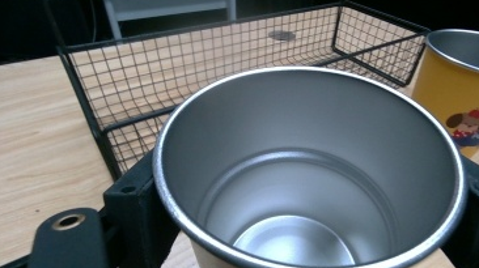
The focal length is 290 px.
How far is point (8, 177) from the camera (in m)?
0.234
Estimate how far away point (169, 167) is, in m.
0.067
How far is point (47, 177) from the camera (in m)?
0.236
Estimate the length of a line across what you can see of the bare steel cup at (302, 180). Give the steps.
True span ≈ 6.6 cm
Edges: (155, 180), (465, 180)
Span in the image = 465 - 155 = 310 px
